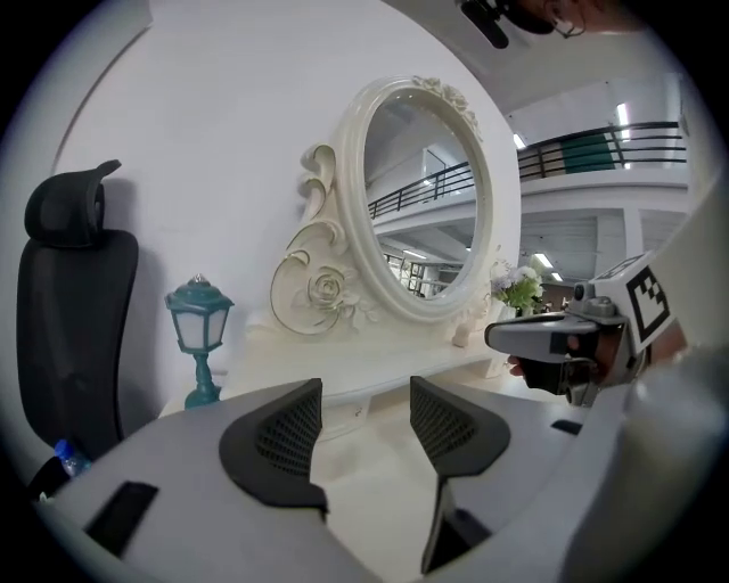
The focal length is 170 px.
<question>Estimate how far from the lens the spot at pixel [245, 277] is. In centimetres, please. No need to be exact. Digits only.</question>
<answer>23</answer>
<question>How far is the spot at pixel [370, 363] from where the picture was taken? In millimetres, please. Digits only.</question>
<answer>262</answer>
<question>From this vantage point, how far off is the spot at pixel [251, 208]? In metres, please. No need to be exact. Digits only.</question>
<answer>0.22</answer>
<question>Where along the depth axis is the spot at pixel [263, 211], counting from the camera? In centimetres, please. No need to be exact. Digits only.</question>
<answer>23</answer>
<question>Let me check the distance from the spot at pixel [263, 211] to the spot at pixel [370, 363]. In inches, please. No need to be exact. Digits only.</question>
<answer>11</answer>
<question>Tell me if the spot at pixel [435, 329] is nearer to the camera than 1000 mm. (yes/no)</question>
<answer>yes</answer>
